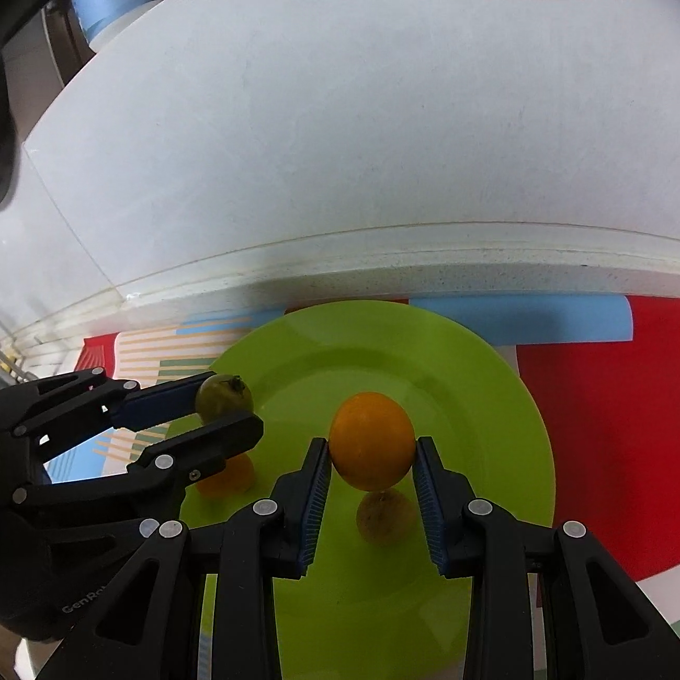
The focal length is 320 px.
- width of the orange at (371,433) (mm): 30
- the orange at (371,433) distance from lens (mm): 104
